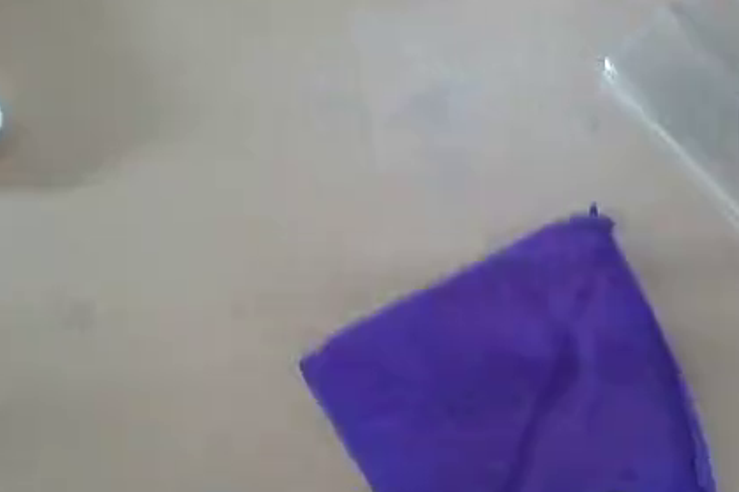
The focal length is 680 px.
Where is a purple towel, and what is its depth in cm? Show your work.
Position in the image: (517, 390)
Edge pixels: (372, 488), (671, 352)
Size in the image = √((671 − 372)² + (488 − 352)²) = 328 px
Actual size ≈ 28.0 cm
Distance = focal length × actual size ÷ size in the image = 680 × 28.0 ÷ 328 = 58.0 cm
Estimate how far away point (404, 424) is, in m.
0.582
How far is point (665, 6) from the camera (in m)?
0.505
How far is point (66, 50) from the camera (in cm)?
53.3
